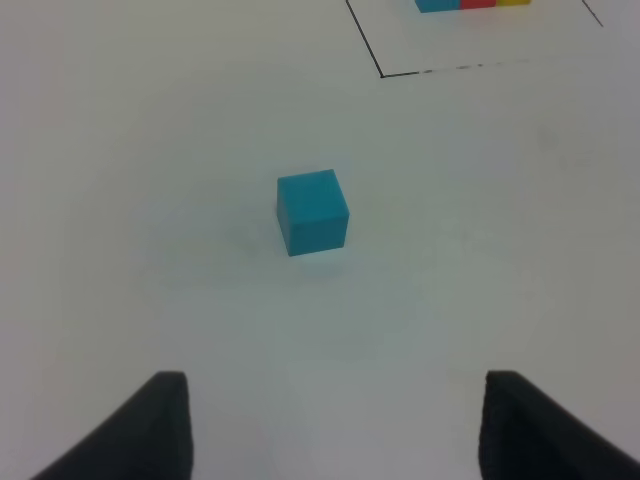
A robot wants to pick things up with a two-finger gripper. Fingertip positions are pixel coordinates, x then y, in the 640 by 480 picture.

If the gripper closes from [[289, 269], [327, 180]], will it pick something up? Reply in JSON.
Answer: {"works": true}

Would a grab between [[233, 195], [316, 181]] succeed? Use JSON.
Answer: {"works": false, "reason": "slips"}

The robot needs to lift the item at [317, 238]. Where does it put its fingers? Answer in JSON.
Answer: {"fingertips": [[266, 230], [352, 215]]}

